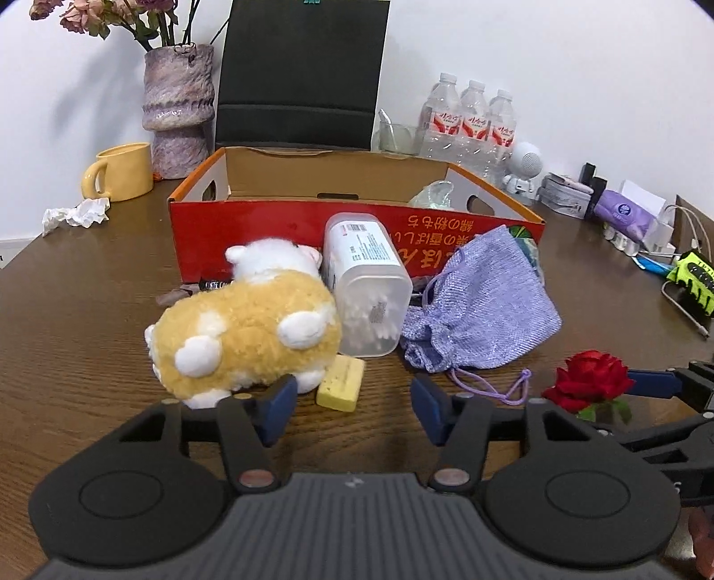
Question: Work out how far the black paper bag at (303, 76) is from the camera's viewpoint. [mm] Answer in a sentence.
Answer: It's 430 millimeters away.

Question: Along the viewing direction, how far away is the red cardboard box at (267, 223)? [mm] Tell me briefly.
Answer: About 238 millimeters.

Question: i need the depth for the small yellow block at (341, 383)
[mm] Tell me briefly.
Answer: Estimated at 177 millimeters.

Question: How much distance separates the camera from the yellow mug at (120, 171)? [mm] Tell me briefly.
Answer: About 379 millimeters.

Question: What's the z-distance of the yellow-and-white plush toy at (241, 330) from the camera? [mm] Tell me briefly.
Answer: Somewhere near 150 millimeters.

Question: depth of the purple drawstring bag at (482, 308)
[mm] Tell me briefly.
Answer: Roughly 235 millimeters.

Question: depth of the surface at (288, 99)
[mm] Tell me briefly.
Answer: Looks like 449 millimeters.

